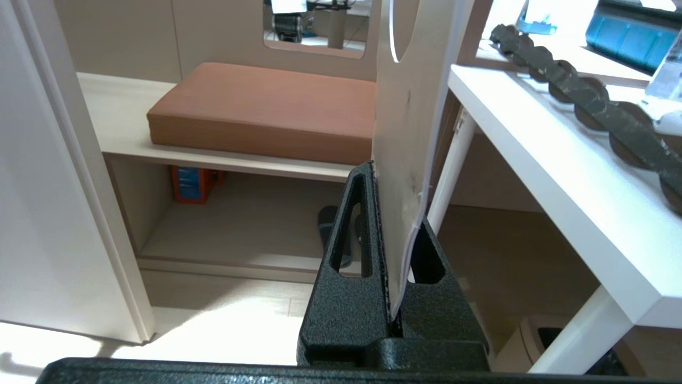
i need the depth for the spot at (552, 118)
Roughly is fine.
0.50 m
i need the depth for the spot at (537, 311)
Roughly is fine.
1.11 m
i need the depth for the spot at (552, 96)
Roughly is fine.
0.53 m
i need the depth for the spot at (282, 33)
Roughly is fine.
1.12 m
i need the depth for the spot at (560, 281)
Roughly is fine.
1.23 m
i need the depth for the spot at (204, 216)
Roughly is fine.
1.18 m
